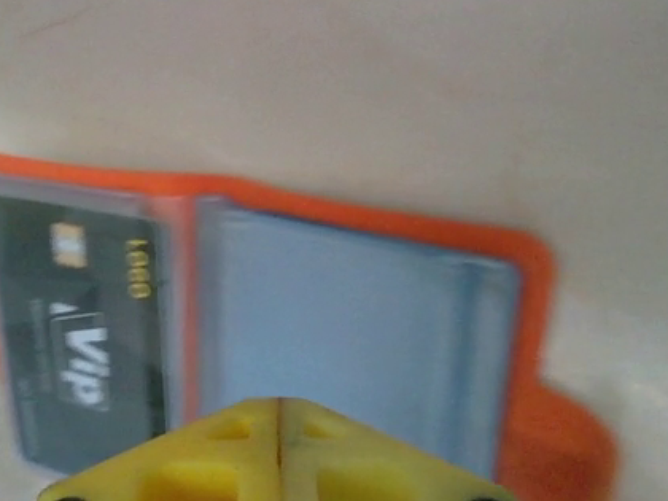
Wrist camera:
Am I right that the surface at <19, 393> is closer to the camera than the surface at <508, 365>, or not? Answer: nope
Between the surface at <414, 32> and the surface at <34, 31>, how far is it? A rough figure will do. Write numbers in words. Answer: one hundred six millimetres
Work out how far the surface at <19, 393> is from the surface at <295, 147>. A rough figure will do. Write numbers in words. Answer: one hundred eleven millimetres
Quick one: depth of the surface at <412, 277>? A rough figure will do. Write numbers in words. Answer: one hundred twenty-six millimetres
Relative to the camera, is the surface at <414, 32> nearer than the surface at <34, 31>? Answer: yep
The surface at <412, 277> is how far from the surface at <299, 247>? A rough figure will do. Write numbers in words. Answer: twenty-five millimetres
What distance separates the surface at <295, 147> from the camera? A rough figure will do. Write numbers in words. Answer: one hundred thirty-two millimetres
depth of the surface at <299, 247>
A rough figure will do. Write numbers in words. Answer: one hundred thirty-five millimetres
